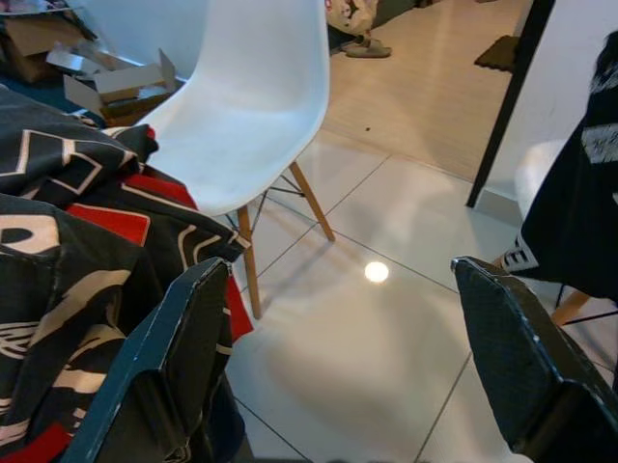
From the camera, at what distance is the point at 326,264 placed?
3.704 feet

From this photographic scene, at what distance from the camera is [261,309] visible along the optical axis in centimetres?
102.2

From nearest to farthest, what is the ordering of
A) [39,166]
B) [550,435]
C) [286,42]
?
[550,435], [39,166], [286,42]

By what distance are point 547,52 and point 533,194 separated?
1.484ft

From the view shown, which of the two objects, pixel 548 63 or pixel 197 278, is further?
pixel 548 63

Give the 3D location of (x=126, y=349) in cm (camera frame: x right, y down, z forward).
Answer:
(-3.5, 2.3, 7.4)

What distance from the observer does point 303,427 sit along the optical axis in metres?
0.823

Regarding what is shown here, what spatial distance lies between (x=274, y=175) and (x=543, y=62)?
73.8 centimetres

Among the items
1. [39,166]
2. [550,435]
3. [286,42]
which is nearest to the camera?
[550,435]

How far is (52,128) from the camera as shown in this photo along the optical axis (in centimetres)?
20.1

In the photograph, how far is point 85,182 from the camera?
0.660 feet

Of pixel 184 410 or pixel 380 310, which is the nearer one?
pixel 184 410

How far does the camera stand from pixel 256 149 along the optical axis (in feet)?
2.737

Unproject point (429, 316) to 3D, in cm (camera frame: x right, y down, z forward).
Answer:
(29.9, 21.8, 99.3)

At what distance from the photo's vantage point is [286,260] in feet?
3.750

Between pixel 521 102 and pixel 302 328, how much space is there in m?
0.820

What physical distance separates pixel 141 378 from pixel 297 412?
856 mm

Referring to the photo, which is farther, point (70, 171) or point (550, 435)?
point (70, 171)

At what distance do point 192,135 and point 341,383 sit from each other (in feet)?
2.125

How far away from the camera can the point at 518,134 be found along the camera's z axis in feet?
3.534

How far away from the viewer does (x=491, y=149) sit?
1.135 metres

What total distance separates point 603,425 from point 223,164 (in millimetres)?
801

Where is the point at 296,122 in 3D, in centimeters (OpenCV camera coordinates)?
(-3.1, -23.7, 86.4)
